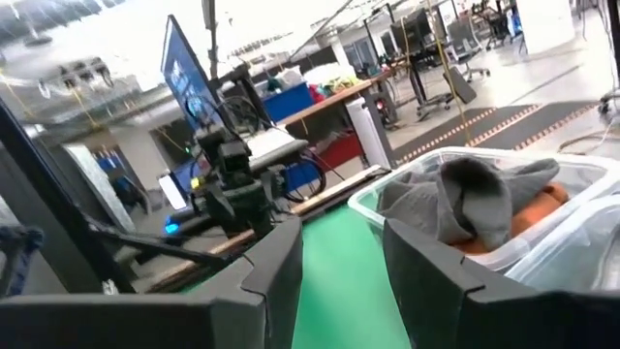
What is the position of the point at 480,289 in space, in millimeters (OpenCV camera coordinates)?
(33, 22, 60)

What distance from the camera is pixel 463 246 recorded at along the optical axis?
0.955 feet

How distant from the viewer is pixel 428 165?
18.59 inches

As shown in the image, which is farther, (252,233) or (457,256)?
(252,233)

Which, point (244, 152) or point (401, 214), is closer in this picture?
point (401, 214)

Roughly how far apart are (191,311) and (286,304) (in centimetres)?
4.5

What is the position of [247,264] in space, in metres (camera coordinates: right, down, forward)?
(-0.014, 0.020, 0.071)

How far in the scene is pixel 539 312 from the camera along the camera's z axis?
0.043 metres

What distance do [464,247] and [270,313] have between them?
277 millimetres

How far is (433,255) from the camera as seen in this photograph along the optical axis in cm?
7.6

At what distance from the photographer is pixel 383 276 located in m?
0.498

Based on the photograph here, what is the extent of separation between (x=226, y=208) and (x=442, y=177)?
0.368 m

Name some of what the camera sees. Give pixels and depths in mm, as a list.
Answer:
- rust-orange towel (528, 218): 269 mm

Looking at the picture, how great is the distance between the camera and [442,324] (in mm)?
68

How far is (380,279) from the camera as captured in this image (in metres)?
0.495

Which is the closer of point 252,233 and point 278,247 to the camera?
point 278,247

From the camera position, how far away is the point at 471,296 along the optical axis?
5.8 centimetres

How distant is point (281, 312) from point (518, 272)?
0.721 feet
